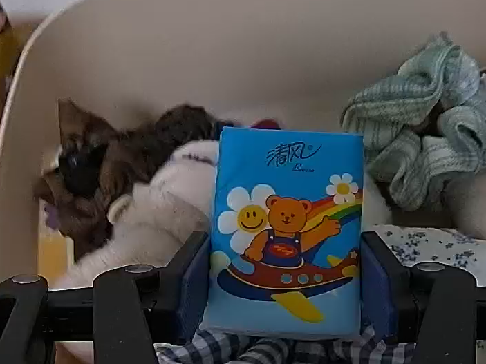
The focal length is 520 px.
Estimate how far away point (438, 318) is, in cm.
8.0
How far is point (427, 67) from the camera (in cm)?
23.5
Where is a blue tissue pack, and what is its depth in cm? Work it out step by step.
Pixel: (285, 222)
Edge pixels: (280, 336), (287, 130)
Size in the image = √((287 − 280)² + (336 − 130)²) = 206 px
Actual size ≈ 6.1 cm
Distance from the camera = focal length × actual size / size in the image = 520 × 6.1 / 206 = 15.4 cm
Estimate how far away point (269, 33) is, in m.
0.27
